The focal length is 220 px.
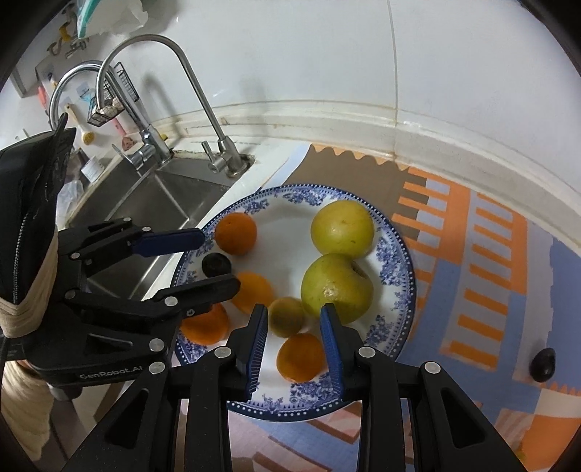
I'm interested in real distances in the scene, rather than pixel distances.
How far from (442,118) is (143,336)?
12.50 inches

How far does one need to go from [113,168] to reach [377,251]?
0.934 metres

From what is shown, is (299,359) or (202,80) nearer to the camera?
(299,359)

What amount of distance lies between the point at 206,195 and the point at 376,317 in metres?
0.304

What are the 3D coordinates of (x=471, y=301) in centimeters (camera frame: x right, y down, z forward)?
(14.8, 4.3, 13.9)

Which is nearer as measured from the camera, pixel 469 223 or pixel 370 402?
pixel 370 402

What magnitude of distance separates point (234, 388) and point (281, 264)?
0.455 feet

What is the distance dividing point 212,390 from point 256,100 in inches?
14.94

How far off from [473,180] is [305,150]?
22.7cm

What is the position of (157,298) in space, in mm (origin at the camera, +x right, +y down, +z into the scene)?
(-70, 25, 97)

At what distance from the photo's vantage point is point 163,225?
0.533m

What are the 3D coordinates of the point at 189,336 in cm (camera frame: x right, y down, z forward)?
(-8.0, 6.7, 14.9)

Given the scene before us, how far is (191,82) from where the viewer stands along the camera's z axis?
201mm

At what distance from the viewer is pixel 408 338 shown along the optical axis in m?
0.141

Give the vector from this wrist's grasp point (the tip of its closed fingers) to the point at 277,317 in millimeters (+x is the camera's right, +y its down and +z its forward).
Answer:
(-12, 7, 8)

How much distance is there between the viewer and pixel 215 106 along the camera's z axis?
13.88 inches

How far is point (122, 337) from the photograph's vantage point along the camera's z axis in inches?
2.75

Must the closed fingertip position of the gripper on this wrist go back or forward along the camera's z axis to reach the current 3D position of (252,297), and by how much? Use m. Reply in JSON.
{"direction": "forward", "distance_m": 0.028}

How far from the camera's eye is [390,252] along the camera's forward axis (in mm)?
171

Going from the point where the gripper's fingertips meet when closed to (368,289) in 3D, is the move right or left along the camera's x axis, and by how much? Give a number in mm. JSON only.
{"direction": "right", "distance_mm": 46}

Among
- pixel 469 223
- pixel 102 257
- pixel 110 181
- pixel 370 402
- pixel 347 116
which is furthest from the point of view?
pixel 110 181

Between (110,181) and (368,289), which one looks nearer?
(368,289)

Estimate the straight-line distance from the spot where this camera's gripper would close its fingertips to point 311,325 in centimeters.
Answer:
3.4

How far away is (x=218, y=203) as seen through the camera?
274 millimetres

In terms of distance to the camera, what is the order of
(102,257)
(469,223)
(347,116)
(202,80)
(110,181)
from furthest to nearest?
1. (110,181)
2. (202,80)
3. (347,116)
4. (469,223)
5. (102,257)

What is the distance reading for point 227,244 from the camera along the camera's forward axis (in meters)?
0.197

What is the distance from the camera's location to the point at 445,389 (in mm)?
51
